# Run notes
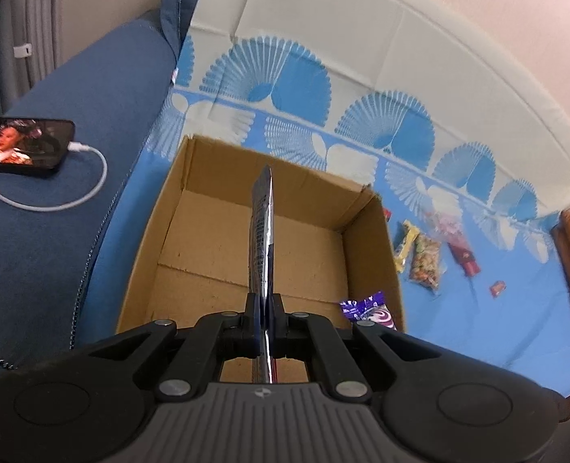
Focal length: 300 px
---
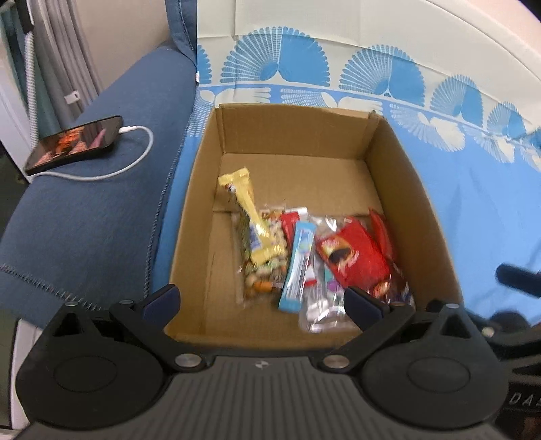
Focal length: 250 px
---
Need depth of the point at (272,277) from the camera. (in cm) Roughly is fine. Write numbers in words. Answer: twenty-eight centimetres
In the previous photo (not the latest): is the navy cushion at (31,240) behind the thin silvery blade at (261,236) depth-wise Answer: yes
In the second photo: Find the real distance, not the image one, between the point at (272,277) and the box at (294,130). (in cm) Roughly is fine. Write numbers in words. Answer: twenty-four centimetres
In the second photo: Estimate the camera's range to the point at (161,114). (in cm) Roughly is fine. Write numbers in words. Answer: thirty-seven centimetres
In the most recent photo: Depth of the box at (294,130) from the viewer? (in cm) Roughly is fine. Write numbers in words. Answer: thirty-nine centimetres
